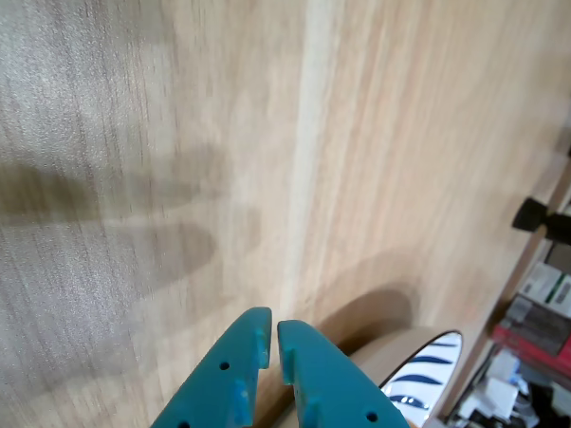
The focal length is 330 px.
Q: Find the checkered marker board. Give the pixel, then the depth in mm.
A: The camera can't see the checkered marker board from here.
Q: How far back from the lens is the surface at 70,249 (mm)? Tell me briefly.
A: 103 mm.
Q: dist the surface at 236,109 to the surface at 134,206 (mm)? Tell me briefly.
A: Just about 54 mm.
Q: Locate the pale wooden table and estimate the distance from the camera (mm).
A: 375,133, 193 mm
